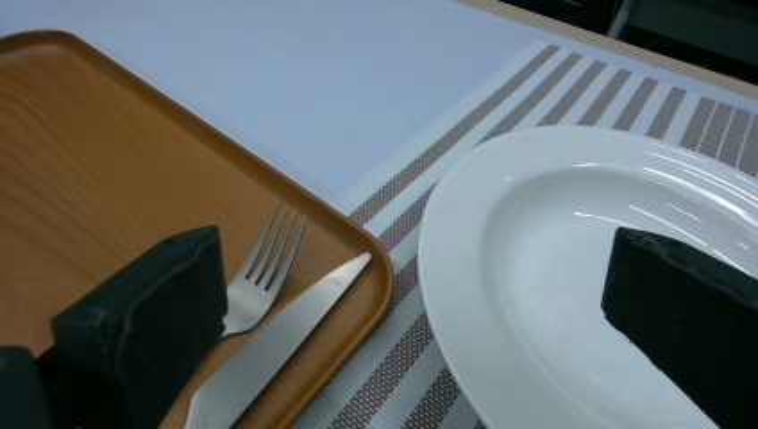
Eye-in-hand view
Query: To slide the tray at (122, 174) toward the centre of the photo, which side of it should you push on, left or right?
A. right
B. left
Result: B
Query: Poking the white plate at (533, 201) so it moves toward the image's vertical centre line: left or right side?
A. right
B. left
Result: A
